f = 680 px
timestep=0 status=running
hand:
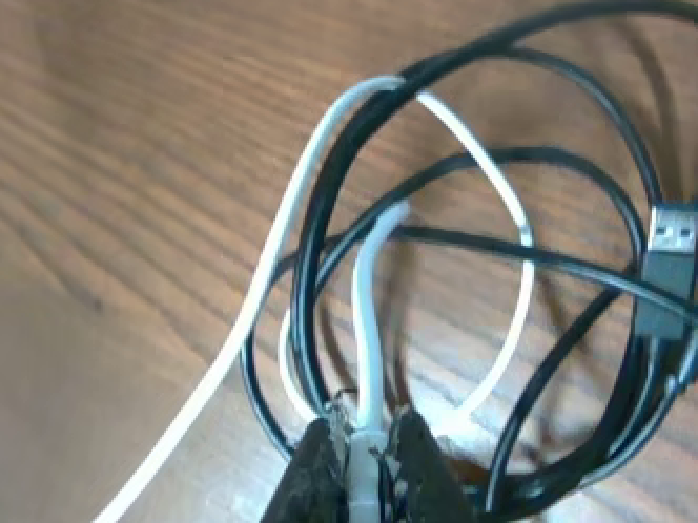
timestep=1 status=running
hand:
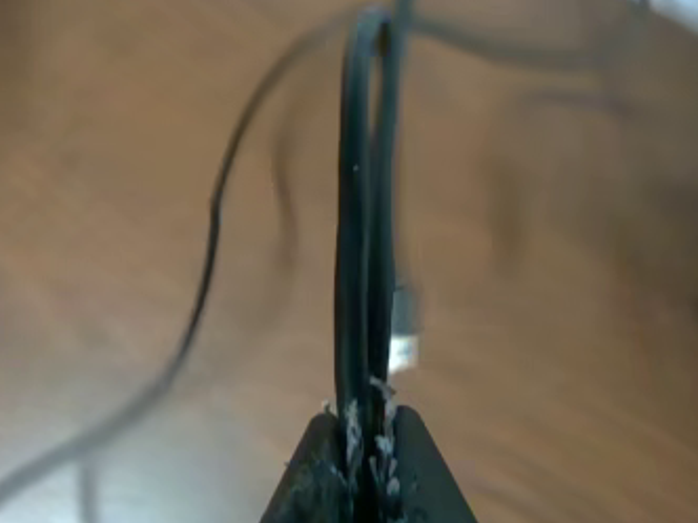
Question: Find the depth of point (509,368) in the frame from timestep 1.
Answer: 38 cm

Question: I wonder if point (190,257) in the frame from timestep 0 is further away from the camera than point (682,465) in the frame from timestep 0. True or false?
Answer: true

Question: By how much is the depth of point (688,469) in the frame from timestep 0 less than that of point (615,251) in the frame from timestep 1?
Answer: 17 cm

